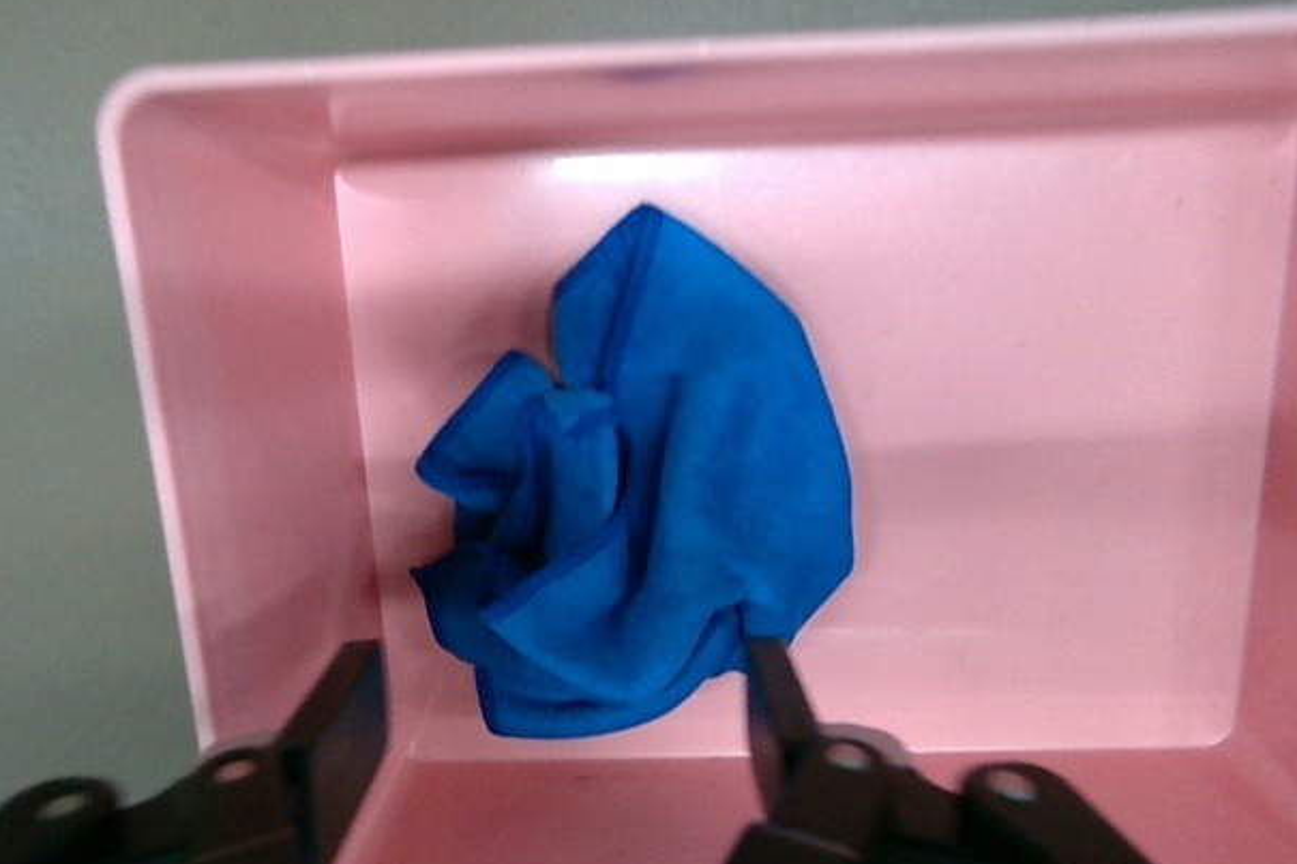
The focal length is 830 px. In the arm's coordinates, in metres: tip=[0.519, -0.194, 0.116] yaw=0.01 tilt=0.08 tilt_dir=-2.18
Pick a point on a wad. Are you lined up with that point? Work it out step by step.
Wad: pixel (648, 492)
Spot straight below the gripper: (592, 515)
Error right in the image ≈ 0.016 m
Error up in the image ≈ 0.005 m
Image right, in the arm's axes = (cos(yaw), sin(yaw)) = (cos(0.01), sin(0.01)) = (1.000, 0.010)
Image up, in the arm's axes = (-sin(yaw), cos(yaw)) = (-0.010, 1.000)
Move = error right · image right + error up · image up = 0.016 · (1.000, 0.010) + 0.005 · (-0.010, 1.000) = (0.016, 0.005) m
Target = tip + move = (0.519, -0.194) + (0.016, 0.005) = (0.535, -0.189) m
Length of the move = √(0.016² + 0.005²) = 0.017 m
Lined up (within 0.02 m)? 0.017 < 0.02, so yes
